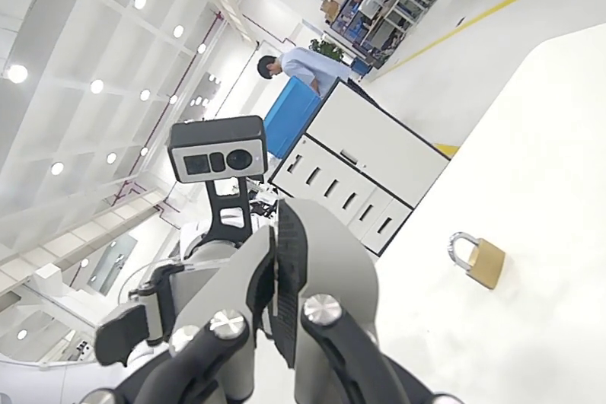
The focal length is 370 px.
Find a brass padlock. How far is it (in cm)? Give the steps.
Position in the image: (486, 262)
Edge pixels: (467, 272), (485, 240)
Apparent size = sqrt((485 - 467)**2 + (272 - 240)**2) = 37 px
Real size ~ 4.0 cm
Distance = focal length * real size / apparent size = 370 * 4.0 / 37 = 40.0 cm
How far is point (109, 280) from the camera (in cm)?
619.6
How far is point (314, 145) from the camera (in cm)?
252.5
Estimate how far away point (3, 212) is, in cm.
449.9
